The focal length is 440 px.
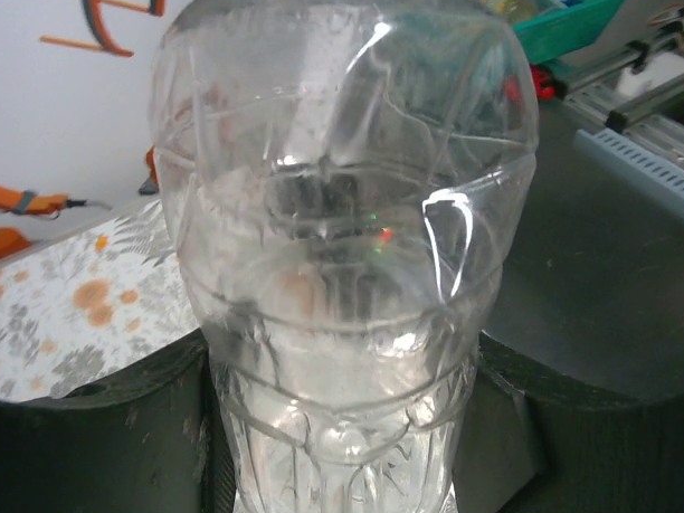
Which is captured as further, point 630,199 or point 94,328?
point 630,199

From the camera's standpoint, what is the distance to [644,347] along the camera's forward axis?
449mm

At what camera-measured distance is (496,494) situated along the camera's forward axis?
8.0 cm

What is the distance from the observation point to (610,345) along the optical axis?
0.45m

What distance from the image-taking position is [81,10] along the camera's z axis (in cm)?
51.8

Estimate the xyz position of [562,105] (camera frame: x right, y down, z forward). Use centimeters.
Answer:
(35.8, -24.5, 70.6)

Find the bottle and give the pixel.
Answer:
(343, 265)

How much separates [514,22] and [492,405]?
0.82m

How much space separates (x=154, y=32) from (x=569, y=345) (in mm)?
634

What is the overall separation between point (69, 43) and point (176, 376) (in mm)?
615

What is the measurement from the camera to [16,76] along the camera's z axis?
1.740 ft

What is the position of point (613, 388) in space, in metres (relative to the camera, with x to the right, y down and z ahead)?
(0.266, 0.130, 0.428)

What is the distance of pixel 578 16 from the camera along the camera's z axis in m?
0.71

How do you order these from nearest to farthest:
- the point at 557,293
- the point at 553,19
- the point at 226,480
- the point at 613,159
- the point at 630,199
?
the point at 226,480
the point at 557,293
the point at 630,199
the point at 613,159
the point at 553,19

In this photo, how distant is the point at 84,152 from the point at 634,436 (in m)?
0.73

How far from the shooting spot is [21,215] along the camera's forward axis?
646mm

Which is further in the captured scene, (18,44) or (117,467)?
(18,44)

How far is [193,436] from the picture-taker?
0.294 feet
